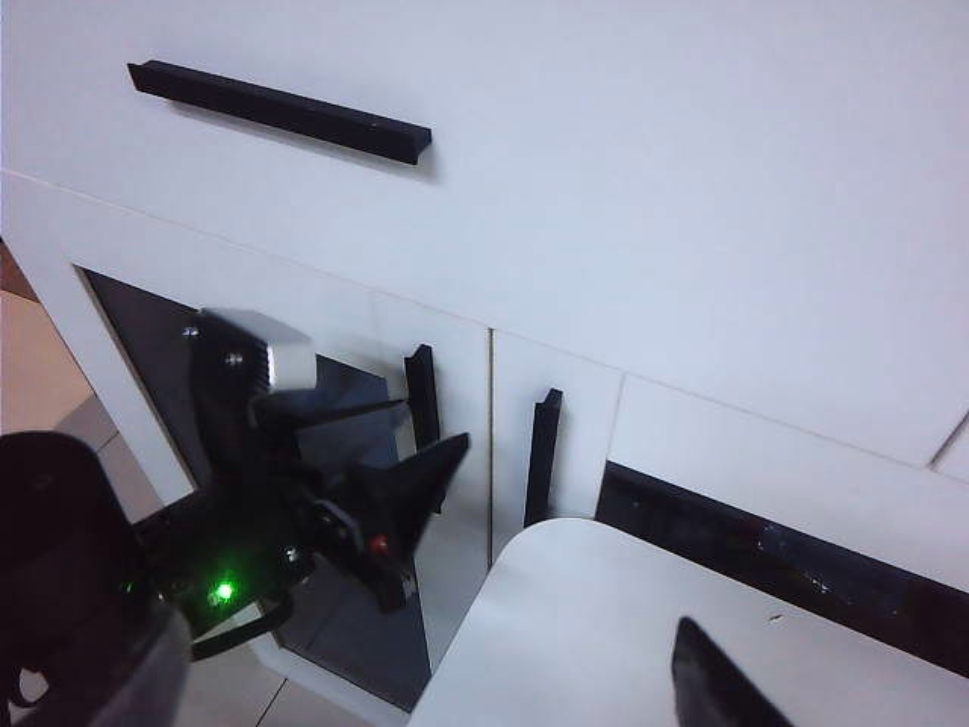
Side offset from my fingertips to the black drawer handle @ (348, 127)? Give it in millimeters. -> left 53 mm
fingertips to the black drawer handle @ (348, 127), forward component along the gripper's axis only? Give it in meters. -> about 0.221 m
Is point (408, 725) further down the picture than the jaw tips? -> yes
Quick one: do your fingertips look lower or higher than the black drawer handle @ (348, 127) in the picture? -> lower
